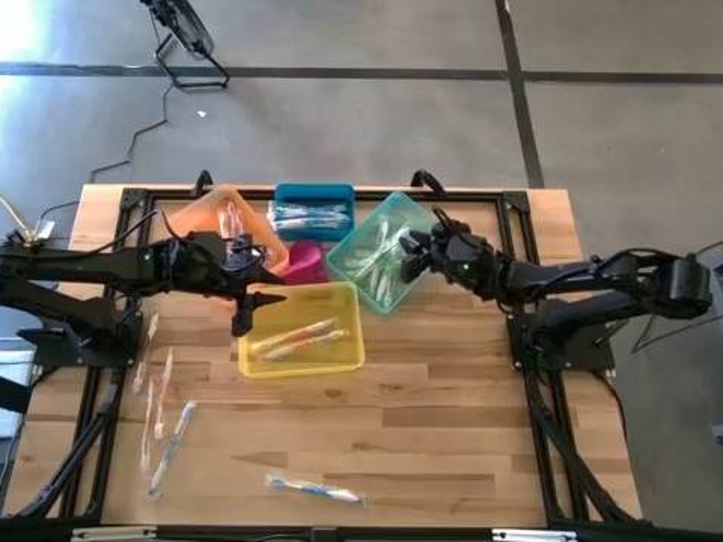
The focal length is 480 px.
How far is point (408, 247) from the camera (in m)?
0.98
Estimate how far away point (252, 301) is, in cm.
82.6
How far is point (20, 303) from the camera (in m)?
0.78
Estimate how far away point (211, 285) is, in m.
0.80
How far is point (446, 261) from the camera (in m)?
0.92
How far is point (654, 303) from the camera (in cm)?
69.1
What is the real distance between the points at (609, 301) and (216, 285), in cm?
65.6
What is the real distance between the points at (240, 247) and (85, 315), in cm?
33.5
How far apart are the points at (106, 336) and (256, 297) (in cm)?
32.2
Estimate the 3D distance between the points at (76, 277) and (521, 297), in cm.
73.4
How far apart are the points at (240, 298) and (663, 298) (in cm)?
64.5
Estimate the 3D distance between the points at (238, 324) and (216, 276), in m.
0.09
